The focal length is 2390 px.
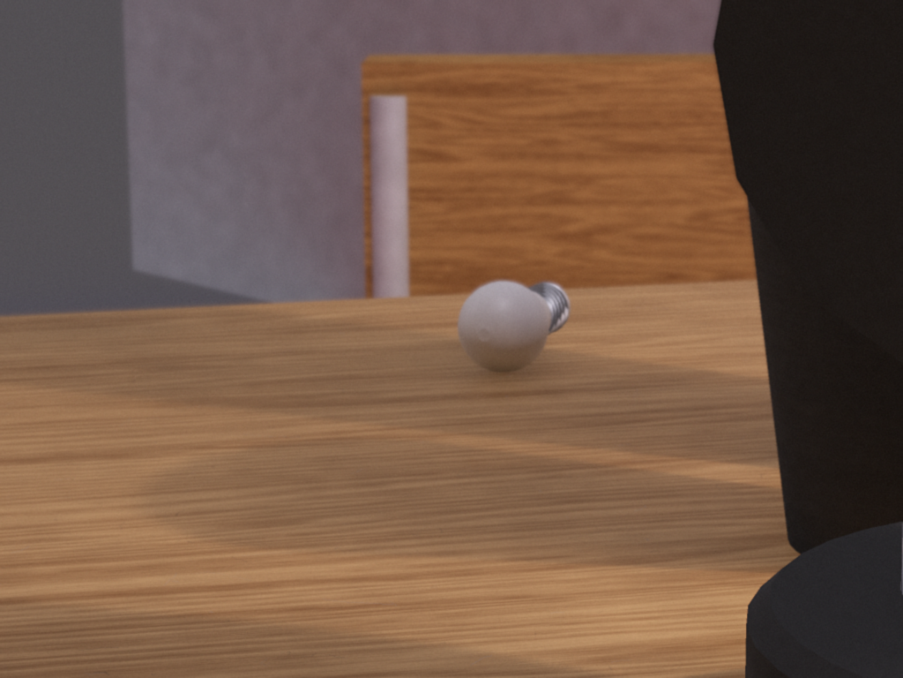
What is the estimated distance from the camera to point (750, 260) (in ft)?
5.974

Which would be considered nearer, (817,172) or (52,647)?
(817,172)

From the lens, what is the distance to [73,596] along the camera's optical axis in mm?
535

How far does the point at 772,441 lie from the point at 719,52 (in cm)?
29.2

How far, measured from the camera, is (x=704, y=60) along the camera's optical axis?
1793 millimetres

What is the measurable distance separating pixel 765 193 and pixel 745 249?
1.447 meters

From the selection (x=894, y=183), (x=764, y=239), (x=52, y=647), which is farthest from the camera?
(x=764, y=239)

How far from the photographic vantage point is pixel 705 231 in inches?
71.61

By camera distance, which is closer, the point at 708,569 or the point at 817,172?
the point at 817,172

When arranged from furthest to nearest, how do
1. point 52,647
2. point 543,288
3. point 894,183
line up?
point 543,288 → point 52,647 → point 894,183

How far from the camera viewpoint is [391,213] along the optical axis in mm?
1822

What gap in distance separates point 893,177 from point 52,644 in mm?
223

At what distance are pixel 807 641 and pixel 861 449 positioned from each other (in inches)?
5.76

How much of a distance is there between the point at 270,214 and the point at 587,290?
4.416 metres

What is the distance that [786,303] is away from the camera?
54.0 cm

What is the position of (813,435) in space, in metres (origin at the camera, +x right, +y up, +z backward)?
(0.082, -0.022, -0.544)

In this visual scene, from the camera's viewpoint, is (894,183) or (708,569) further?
(708,569)

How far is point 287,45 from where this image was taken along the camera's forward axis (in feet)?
16.849

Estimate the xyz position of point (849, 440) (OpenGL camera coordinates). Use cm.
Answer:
(8.9, -2.3, -53.6)

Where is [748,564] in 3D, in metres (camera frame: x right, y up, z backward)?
(0.069, -0.052, -0.554)

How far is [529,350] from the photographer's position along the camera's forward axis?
2.437 ft

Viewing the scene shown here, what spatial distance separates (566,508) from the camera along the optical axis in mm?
601

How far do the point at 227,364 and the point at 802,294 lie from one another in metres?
0.279
